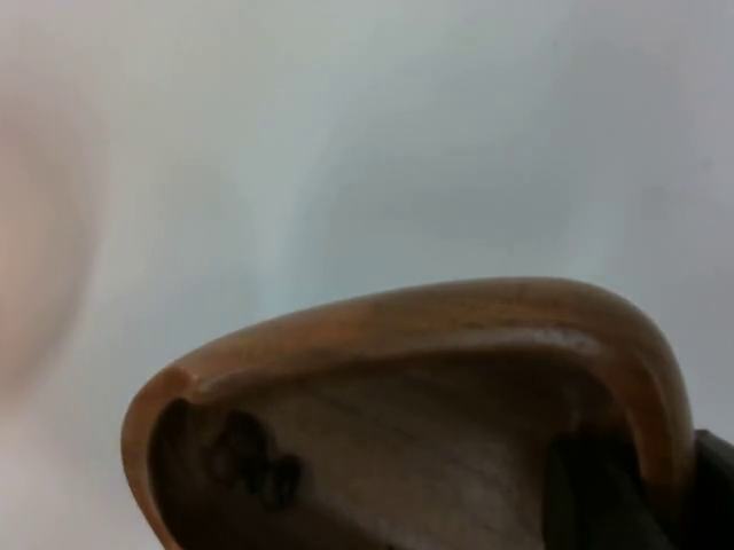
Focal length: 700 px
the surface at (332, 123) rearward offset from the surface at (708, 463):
161 millimeters
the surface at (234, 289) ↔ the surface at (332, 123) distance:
74 millimeters
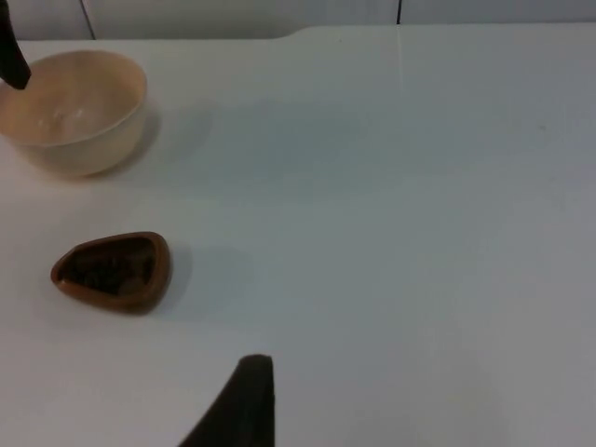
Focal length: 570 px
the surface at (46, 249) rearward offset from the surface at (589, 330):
71 millimeters
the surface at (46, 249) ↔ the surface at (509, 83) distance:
510 millimeters
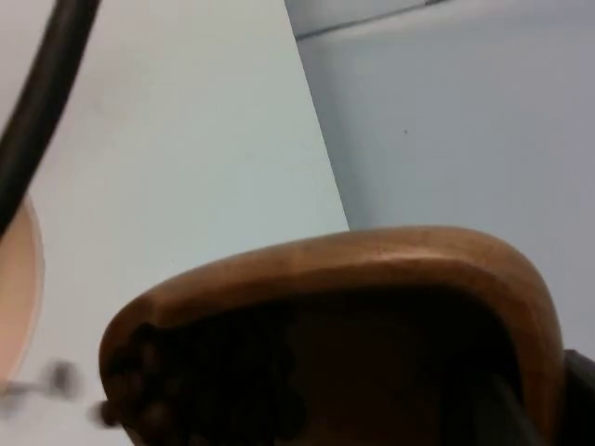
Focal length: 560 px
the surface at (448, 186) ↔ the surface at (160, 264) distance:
296 millimeters
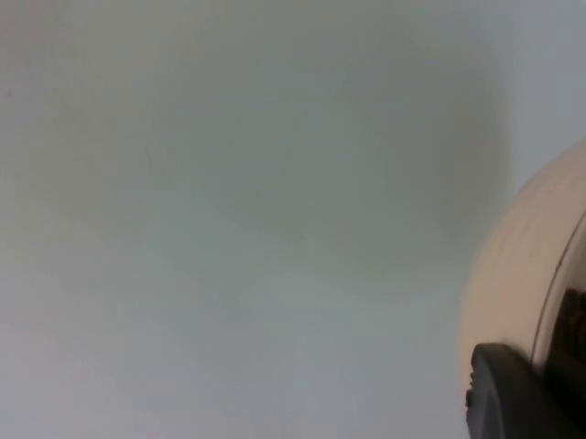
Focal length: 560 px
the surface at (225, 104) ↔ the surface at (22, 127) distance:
77 millimeters
